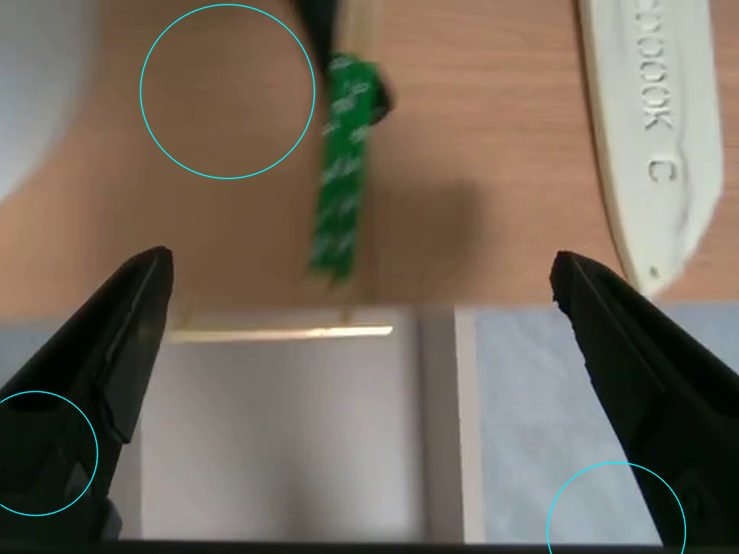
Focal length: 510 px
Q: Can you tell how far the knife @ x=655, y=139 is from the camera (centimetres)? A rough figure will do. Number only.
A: 21
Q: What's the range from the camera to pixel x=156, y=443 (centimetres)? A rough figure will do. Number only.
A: 55
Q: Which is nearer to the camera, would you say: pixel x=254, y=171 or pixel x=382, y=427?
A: pixel x=254, y=171
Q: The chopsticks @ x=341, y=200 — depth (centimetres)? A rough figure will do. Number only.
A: 19
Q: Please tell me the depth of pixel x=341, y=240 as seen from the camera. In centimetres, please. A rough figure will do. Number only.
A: 19
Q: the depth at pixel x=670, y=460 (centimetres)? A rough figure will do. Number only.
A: 10
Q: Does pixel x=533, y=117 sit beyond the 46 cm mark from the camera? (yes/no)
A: No.
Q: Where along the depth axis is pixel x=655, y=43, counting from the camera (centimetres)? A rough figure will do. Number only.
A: 21
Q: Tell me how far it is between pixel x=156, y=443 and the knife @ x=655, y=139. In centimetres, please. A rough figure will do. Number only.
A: 55
